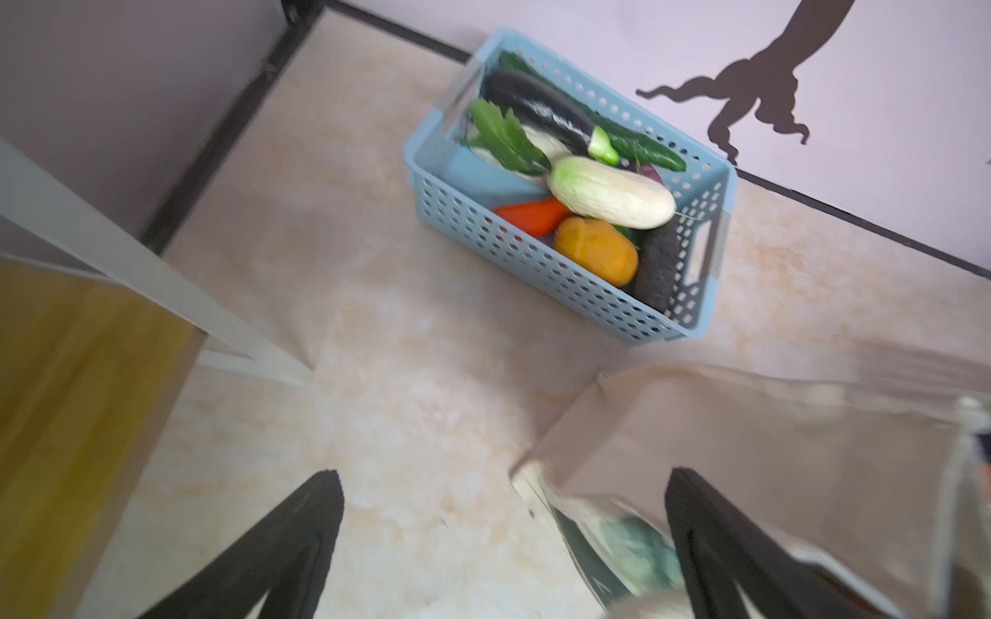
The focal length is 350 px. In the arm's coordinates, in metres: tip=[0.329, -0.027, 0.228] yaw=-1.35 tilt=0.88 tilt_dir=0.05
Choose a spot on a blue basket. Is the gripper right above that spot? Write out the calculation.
Blue basket: pixel (462, 200)
Going straight down, the gripper lands at: (445, 466)
Error right in the picture ≈ -0.001 m
Error up in the picture ≈ 0.192 m
Picture right, in the arm's axes = (cos(yaw), sin(yaw)) = (cos(-1.35), sin(-1.35)) = (0.219, -0.976)
Picture up, in the arm's axes = (-sin(yaw), cos(yaw)) = (0.976, 0.219)
Move = error right × picture right + error up × picture up = -0.001 × (0.219, -0.976) + 0.192 × (0.976, 0.219) = (0.187, 0.043) m
Target = tip + move = (0.329, -0.027) + (0.187, 0.043) = (0.516, 0.016) m
Length of the move = √(0.187² + 0.043²) = 0.192 m
Lined up (within 0.02 m)? 0.192 ≥ 0.02, so no
